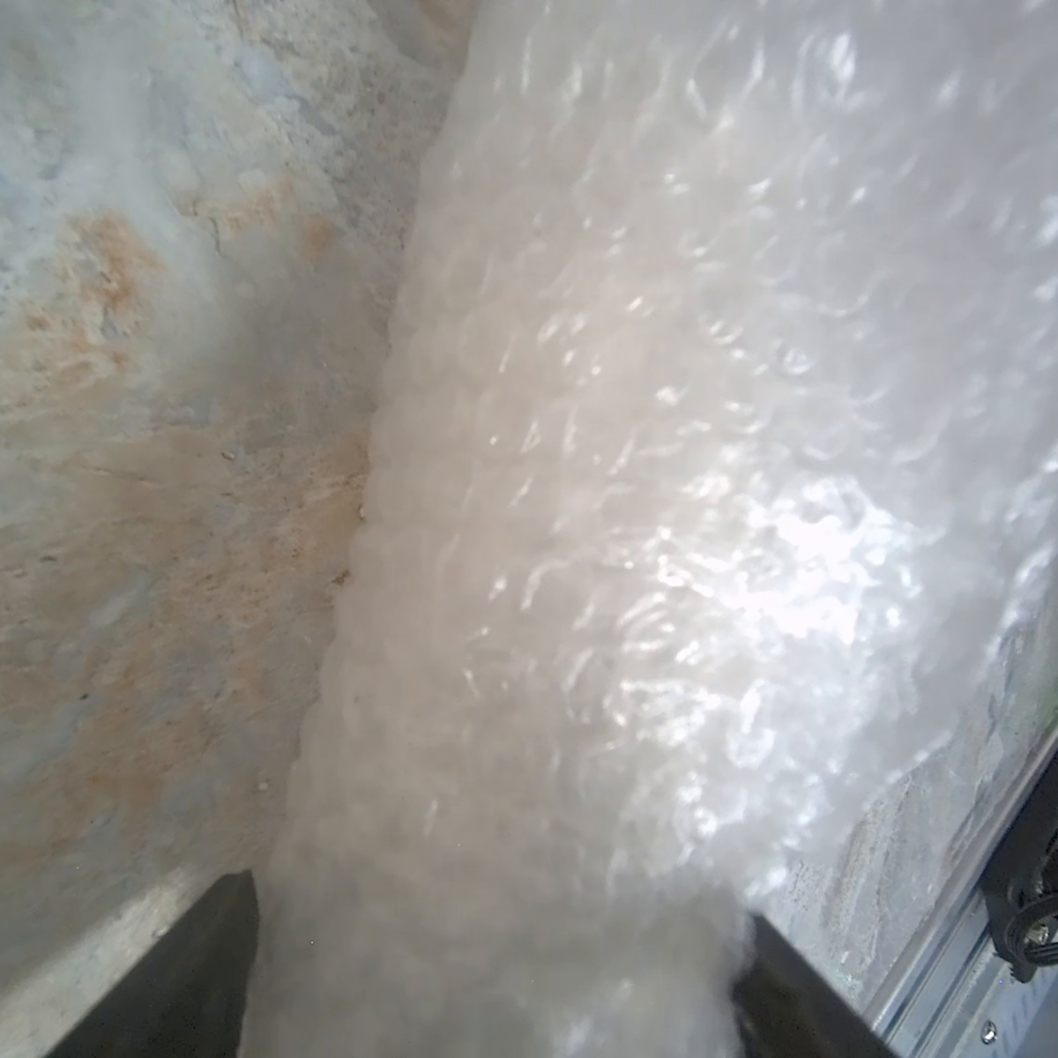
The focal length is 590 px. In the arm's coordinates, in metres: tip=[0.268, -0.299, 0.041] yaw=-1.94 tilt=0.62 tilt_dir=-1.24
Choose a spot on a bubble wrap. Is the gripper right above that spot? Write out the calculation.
Bubble wrap: pixel (813, 255)
Where the gripper would land: (398, 781)
Offset right in the picture ≈ 0.015 m
Offset up in the picture ≈ 0.080 m
Picture right, in the arm's axes = (cos(yaw), sin(yaw)) = (cos(-1.94), sin(-1.94)) = (-0.361, -0.933)
Picture up, in the arm's axes = (-sin(yaw), cos(yaw)) = (0.933, -0.361)
Move = offset right * picture right + offset up * picture up = 0.015 * (-0.361, -0.933) + 0.080 * (0.933, -0.361) = (0.069, -0.043) m
Goal = tip + move = (0.268, -0.299) + (0.069, -0.043) = (0.337, -0.342) m
Distance to move = sqrt(0.069^2 + (-0.043)^2) = 0.081 m
Lined up (within 0.02 m)? 0.081 >= 0.02, so no
